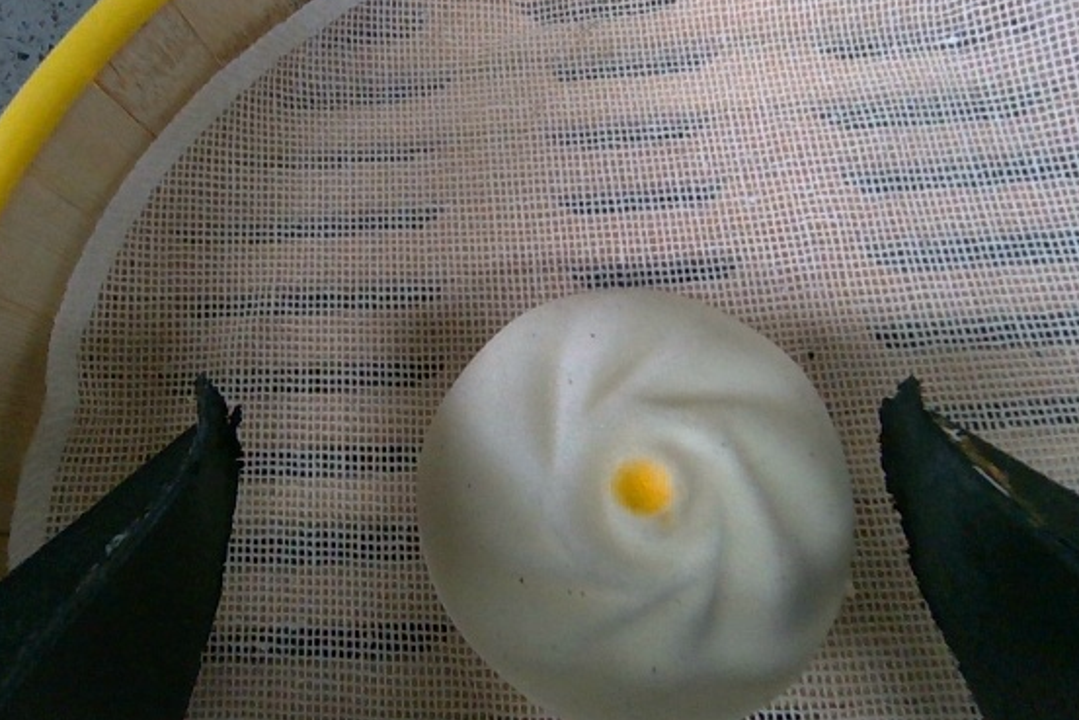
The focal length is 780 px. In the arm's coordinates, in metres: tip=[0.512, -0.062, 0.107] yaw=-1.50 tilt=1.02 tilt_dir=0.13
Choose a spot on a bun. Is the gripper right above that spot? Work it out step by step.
Bun: at (625, 520)
Where the gripper would land: (544, 430)
Offset right in the picture ~ 0.009 m
Offset up in the picture ~ -0.013 m
Picture right, in the arm's axes = (cos(yaw), sin(yaw)) = (cos(-1.50), sin(-1.50)) = (0.071, -0.997)
Picture up, in the arm's axes = (-sin(yaw), cos(yaw)) = (0.997, 0.071)
Move = offset right * picture right + offset up * picture up = 0.009 * (0.071, -0.997) + (-0.013) * (0.997, 0.071) = (-0.012, -0.010) m
New position = tip + move = (0.512, -0.062) + (-0.012, -0.010) = (0.500, -0.072) m
Length of the move = sqrt((-0.012)**2 + (-0.010)**2) = 0.016 m
Lined up (within 0.02 m)? 0.016 < 0.02, so yes
